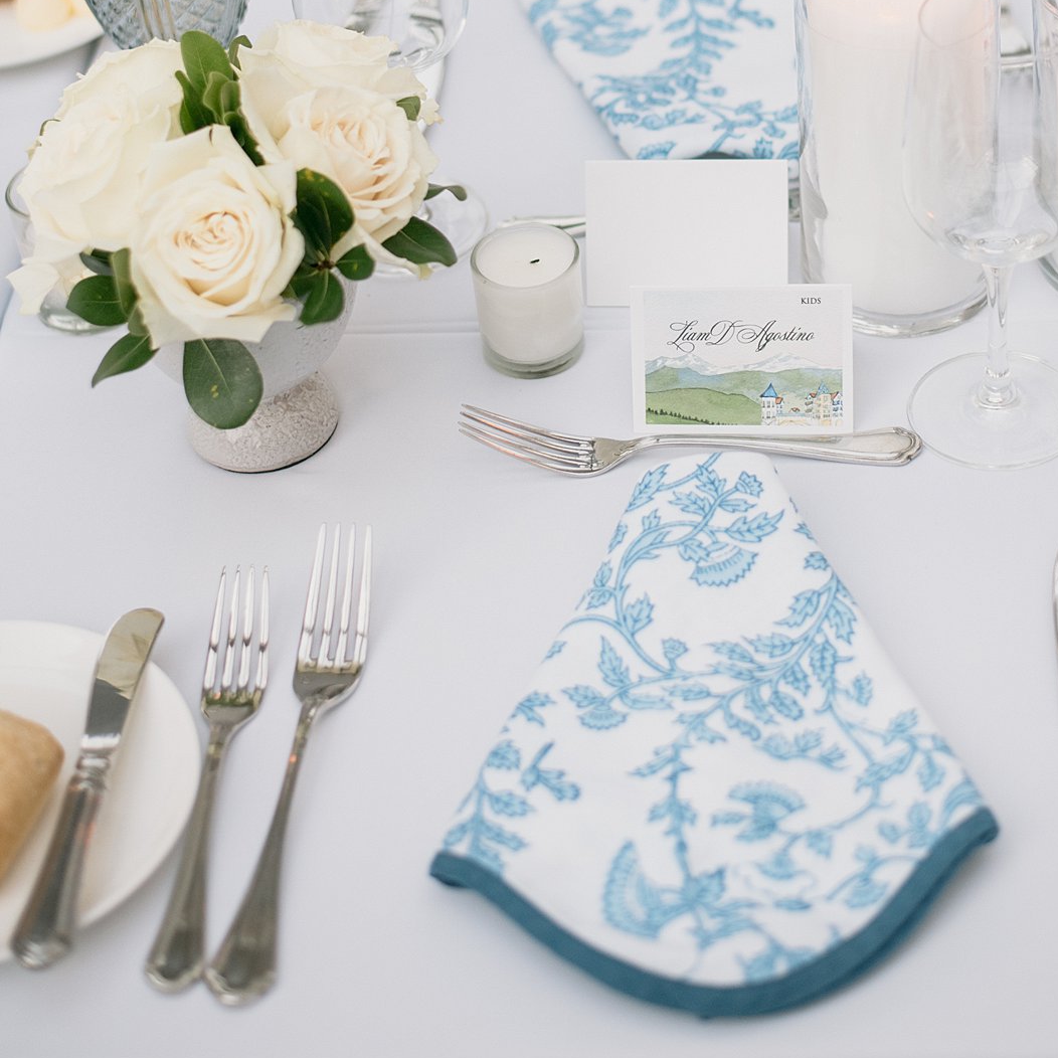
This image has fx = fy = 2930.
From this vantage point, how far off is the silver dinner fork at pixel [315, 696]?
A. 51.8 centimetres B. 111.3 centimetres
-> B. 111.3 centimetres
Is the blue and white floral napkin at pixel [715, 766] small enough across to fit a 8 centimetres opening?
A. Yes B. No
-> B. No
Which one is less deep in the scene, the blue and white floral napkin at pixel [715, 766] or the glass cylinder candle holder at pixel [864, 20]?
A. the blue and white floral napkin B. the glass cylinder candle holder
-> A. the blue and white floral napkin
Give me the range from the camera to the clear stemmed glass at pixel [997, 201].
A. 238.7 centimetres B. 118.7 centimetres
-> B. 118.7 centimetres
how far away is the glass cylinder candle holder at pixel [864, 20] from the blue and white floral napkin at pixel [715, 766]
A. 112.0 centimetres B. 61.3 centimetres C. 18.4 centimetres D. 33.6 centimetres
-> D. 33.6 centimetres
